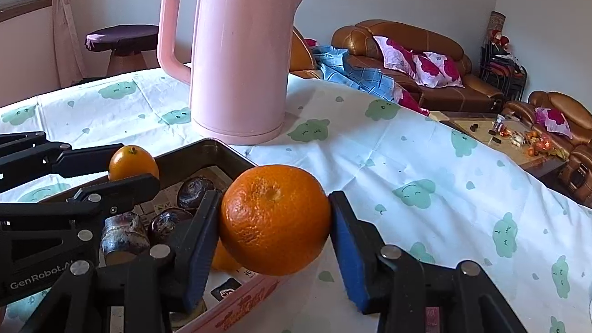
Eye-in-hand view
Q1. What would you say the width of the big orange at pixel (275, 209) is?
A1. Something like 42 millimeters.

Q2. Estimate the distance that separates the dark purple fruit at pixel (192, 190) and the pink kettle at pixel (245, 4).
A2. My estimate is 208 millimeters.

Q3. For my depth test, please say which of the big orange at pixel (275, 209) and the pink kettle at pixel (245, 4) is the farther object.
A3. It would be the pink kettle.

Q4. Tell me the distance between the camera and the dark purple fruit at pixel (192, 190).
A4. 240 millimeters from the camera.

